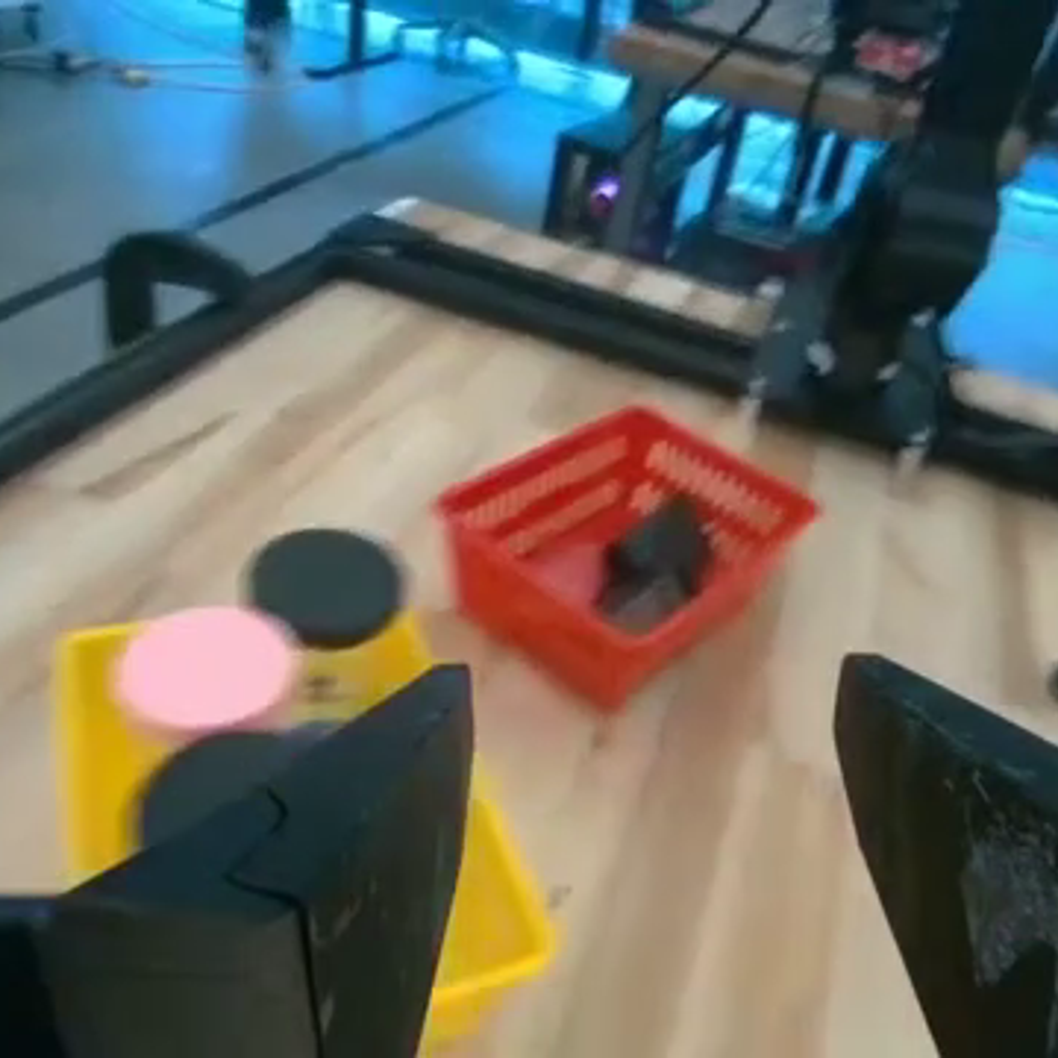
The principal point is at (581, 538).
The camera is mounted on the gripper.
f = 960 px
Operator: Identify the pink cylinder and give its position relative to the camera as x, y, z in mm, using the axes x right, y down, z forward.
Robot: (-96, 33, 244)
